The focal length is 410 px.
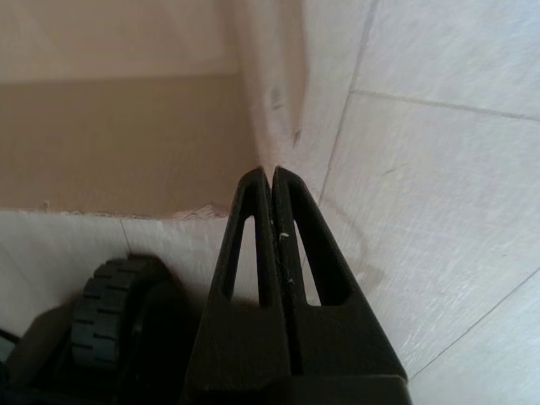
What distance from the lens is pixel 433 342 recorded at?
52.4cm

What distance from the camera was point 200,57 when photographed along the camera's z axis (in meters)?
0.269

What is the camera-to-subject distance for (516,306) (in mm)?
434

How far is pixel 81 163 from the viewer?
0.719 ft

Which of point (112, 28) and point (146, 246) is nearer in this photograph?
point (112, 28)

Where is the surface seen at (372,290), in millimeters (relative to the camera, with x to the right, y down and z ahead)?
(110, 94, 456)

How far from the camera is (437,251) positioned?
38.7cm

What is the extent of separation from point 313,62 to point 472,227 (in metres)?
0.202

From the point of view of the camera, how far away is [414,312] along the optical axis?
476mm

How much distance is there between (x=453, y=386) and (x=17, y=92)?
2.147 ft

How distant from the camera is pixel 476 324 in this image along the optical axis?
1.554 feet

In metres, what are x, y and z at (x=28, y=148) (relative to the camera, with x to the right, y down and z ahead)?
(-0.144, -0.032, 0.233)

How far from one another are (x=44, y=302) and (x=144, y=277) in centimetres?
32.4

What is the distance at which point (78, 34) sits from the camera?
26.7 centimetres

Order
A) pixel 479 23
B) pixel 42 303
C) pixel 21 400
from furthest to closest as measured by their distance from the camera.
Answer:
1. pixel 42 303
2. pixel 21 400
3. pixel 479 23

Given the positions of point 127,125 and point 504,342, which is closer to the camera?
point 127,125

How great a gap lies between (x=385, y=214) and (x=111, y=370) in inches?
11.73

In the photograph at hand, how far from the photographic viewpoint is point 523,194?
1.046ft

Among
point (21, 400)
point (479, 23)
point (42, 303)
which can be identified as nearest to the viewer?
point (479, 23)

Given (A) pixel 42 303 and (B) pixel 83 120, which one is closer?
(B) pixel 83 120

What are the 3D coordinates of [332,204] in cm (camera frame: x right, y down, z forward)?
(5.3, 0.2, 36.1)

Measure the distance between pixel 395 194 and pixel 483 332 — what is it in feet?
0.822

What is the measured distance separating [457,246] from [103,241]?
1.224ft
